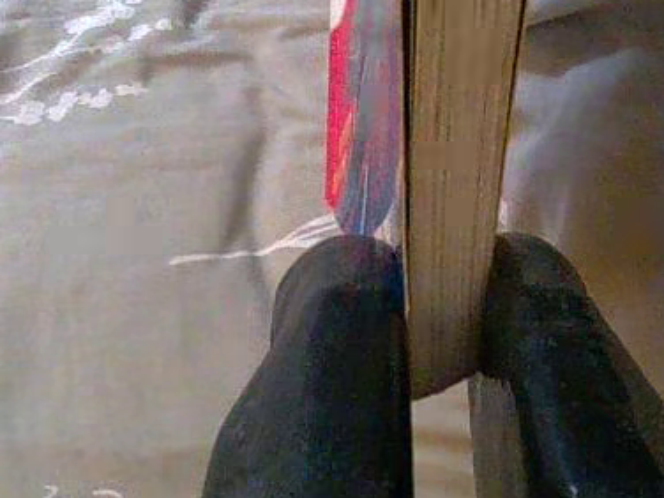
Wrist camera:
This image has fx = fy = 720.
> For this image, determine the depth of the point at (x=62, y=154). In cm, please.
roughly 29.0 centimeters
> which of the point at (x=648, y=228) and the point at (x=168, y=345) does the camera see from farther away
the point at (x=168, y=345)
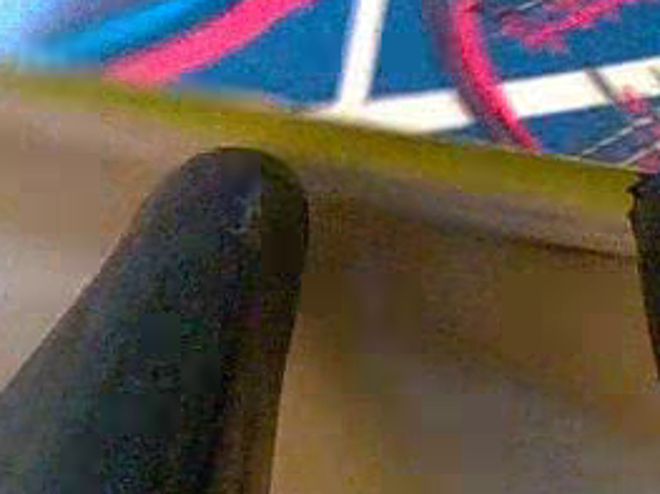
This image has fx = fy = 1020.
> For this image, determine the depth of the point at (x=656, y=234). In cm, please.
roughly 9.4 centimeters
